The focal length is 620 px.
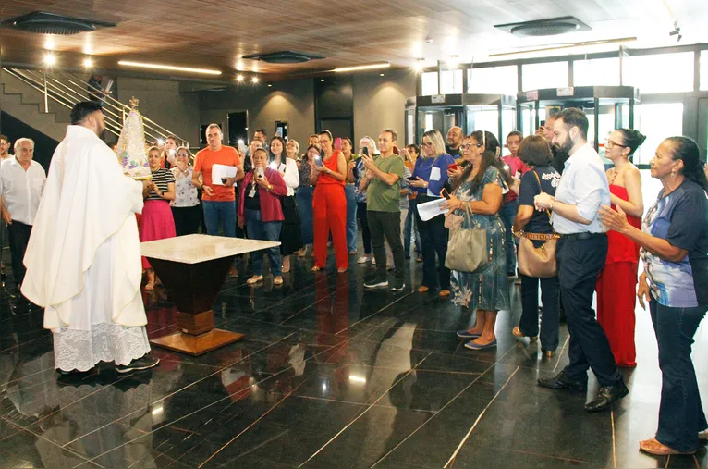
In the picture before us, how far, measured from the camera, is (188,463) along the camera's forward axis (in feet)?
9.46

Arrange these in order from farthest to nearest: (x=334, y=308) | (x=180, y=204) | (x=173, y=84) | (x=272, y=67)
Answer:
(x=173, y=84), (x=272, y=67), (x=180, y=204), (x=334, y=308)

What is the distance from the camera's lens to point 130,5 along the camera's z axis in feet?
22.3

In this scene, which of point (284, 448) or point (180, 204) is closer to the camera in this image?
point (284, 448)

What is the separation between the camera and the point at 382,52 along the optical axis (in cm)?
1088

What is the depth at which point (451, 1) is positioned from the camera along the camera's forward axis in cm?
696

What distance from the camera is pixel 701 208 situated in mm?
2688

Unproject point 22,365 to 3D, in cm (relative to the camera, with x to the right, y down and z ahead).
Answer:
(-233, 92, 436)

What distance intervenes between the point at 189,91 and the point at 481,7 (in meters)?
11.0

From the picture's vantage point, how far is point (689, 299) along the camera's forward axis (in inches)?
106

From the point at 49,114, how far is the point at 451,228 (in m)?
9.06

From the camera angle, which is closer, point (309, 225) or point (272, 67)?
point (309, 225)

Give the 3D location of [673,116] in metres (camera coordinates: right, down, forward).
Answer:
(5.79, -2.14, 11.27)

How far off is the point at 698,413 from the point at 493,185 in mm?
1927

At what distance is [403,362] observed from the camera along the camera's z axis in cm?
427

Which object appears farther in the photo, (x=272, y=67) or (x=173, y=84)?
(x=173, y=84)

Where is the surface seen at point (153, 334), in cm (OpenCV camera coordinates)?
(-161, 80, 501)

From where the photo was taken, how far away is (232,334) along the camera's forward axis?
485 centimetres

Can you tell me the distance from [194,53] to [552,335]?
8244mm

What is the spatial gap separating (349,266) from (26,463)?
196 inches

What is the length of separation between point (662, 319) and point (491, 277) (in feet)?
5.21

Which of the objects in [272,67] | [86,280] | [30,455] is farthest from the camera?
[272,67]

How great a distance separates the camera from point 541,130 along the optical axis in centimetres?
560
